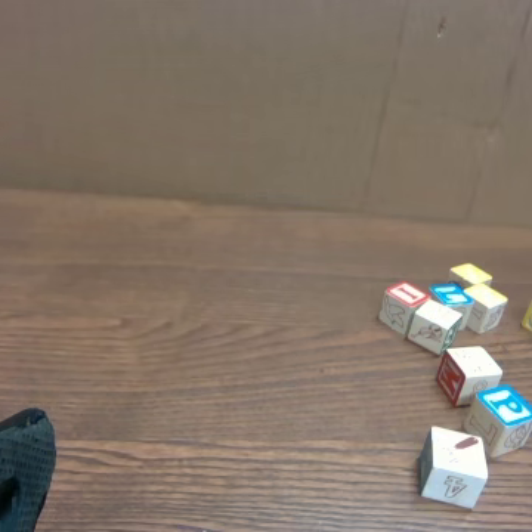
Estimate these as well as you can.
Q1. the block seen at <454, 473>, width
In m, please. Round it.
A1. 0.04 m.

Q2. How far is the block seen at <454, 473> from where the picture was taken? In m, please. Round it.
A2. 0.26 m.

